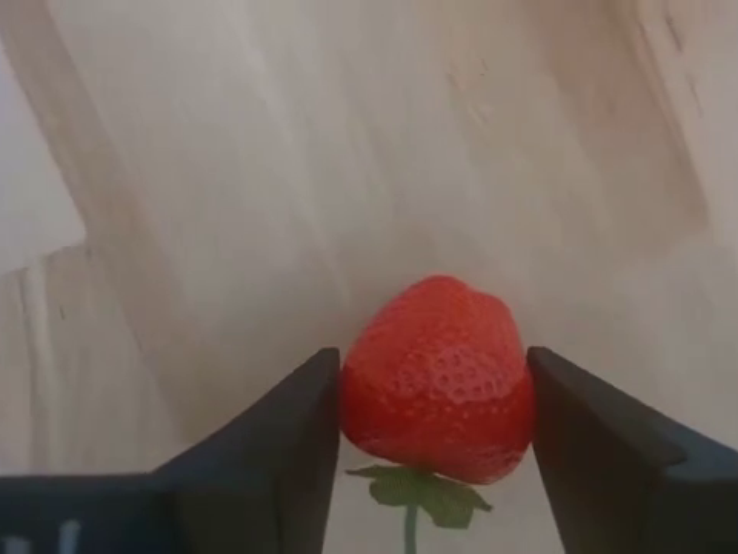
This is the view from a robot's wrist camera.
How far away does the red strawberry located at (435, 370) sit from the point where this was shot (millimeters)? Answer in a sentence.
The camera sees the red strawberry located at (435, 370) at a depth of 89 mm.
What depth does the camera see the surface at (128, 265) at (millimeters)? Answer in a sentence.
The estimated depth of the surface at (128, 265) from the camera is 126 mm.
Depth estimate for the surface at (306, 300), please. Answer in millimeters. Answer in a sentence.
In camera coordinates, the surface at (306, 300) has a depth of 124 mm.
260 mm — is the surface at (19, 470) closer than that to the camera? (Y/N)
Y
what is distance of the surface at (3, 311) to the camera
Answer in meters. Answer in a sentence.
The surface at (3, 311) has a depth from the camera of 0.128 m.
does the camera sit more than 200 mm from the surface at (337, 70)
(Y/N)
N
